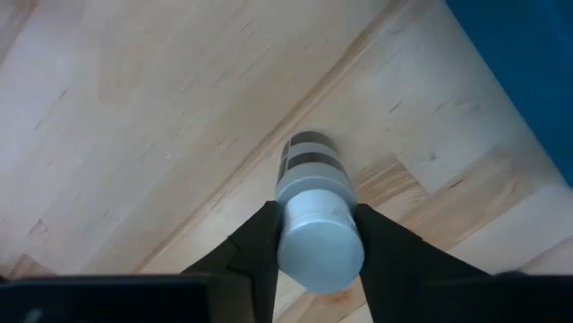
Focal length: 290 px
Which sits further from the lens, the spot at (466, 130) or the spot at (23, 165)?
The spot at (23, 165)
what depth is the spot at (326, 18) at
Roughly 15.4 centimeters
Compared with the spot at (536, 260), is the spot at (383, 13) closer to the camera? Yes or no?
Yes
How far is the spot at (285, 84) from me, looking through this camera?
Roughly 16.7 centimeters
